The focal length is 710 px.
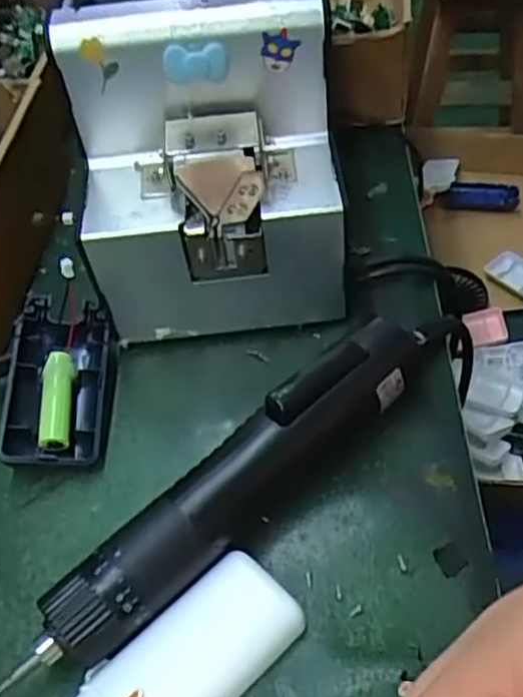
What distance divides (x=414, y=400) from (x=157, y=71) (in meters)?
0.192

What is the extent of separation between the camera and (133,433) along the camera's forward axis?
1.146 feet

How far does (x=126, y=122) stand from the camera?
13.45 inches

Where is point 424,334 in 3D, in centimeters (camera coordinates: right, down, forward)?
(8.1, -0.7, 35.1)

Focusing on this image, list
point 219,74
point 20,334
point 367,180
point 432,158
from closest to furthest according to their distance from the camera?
point 219,74 < point 20,334 < point 367,180 < point 432,158

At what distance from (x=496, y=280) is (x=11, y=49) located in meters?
0.561

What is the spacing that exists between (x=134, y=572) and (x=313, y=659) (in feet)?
0.250

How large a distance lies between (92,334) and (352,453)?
0.149m

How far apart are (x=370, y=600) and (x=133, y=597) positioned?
95 millimetres

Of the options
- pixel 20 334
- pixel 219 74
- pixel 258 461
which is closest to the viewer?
pixel 258 461

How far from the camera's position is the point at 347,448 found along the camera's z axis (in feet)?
1.064

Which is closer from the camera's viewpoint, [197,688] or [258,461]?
[197,688]

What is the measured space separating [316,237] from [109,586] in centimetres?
17.7

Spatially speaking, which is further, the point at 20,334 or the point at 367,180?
the point at 367,180

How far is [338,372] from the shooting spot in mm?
311

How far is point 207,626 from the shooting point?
0.272 m

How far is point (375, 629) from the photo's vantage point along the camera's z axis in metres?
0.278

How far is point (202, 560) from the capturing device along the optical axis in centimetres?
28.1

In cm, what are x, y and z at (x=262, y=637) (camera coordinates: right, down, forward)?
(0.0, 11.1, 27.1)

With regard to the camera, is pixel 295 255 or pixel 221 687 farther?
pixel 295 255

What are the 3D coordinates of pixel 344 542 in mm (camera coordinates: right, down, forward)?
(35, 83, 301)

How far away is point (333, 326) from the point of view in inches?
14.80

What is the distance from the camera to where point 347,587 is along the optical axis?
0.290 meters
